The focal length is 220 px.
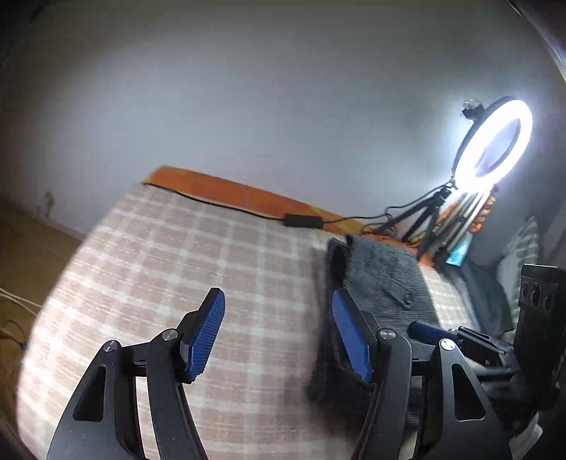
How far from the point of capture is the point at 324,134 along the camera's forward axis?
34.2 cm

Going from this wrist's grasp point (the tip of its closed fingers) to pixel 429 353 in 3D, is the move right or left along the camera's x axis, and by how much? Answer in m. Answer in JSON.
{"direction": "right", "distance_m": 0.056}

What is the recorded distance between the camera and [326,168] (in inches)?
15.06

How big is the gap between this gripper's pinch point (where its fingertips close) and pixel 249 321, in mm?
91

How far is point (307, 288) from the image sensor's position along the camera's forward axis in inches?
10.26

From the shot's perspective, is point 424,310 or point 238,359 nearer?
point 238,359

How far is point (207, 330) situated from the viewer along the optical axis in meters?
0.085

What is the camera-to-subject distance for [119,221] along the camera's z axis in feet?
0.730

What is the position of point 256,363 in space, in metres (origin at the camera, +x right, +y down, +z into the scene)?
(-0.021, 0.115, 0.168)

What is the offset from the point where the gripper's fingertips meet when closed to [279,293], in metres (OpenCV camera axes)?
(0.000, 0.031, 0.110)

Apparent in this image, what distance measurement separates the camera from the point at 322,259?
1.031 ft

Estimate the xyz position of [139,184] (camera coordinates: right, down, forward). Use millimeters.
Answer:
(-227, -82, 292)

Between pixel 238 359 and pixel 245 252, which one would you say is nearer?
pixel 238 359

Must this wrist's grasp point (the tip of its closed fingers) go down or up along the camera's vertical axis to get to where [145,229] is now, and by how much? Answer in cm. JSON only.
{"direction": "up", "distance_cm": 4.2}

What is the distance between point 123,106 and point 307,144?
0.367 meters

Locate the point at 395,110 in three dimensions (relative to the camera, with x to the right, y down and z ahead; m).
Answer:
(0.207, -0.222, 0.300)

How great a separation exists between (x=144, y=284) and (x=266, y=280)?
0.136 m

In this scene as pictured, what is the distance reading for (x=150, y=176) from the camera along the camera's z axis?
1.063ft

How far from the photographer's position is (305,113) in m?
0.317

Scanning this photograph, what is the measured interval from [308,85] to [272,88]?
5.8cm

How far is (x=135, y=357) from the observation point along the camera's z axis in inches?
2.38

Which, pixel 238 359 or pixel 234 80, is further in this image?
pixel 234 80

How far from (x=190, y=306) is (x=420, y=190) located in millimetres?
472

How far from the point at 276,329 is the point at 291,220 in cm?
18.8

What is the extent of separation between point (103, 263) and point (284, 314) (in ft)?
0.677

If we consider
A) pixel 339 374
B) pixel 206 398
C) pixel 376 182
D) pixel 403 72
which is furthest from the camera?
pixel 376 182

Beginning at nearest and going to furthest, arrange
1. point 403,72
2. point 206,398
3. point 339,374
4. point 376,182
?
point 206,398
point 339,374
point 403,72
point 376,182
